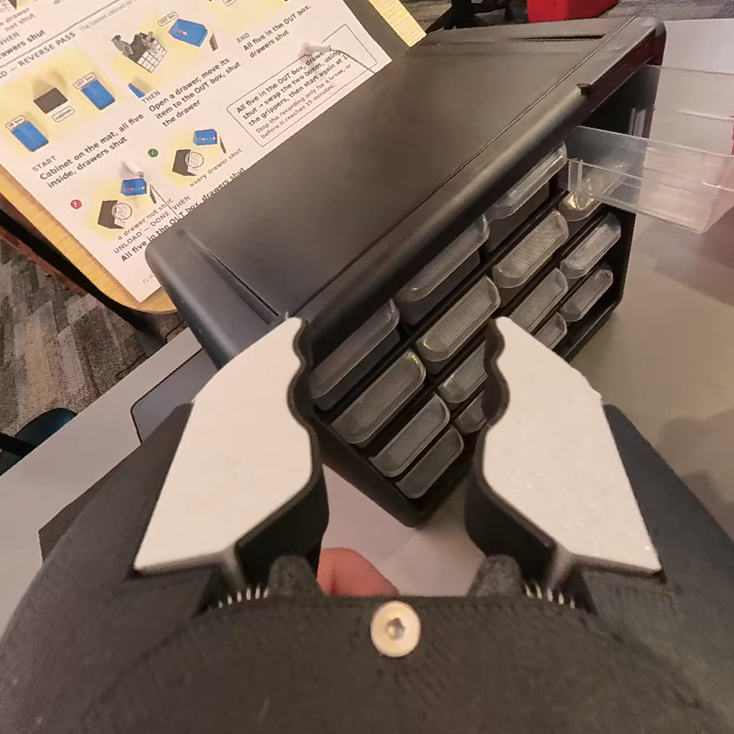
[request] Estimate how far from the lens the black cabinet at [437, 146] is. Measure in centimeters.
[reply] The depth is 18.1 cm.
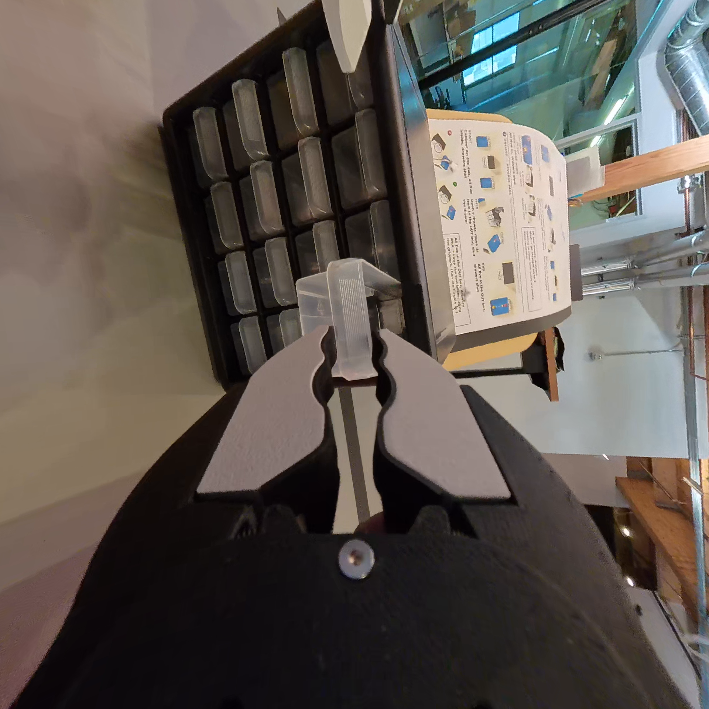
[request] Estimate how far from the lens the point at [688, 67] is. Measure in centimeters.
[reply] The depth is 239.5 cm.
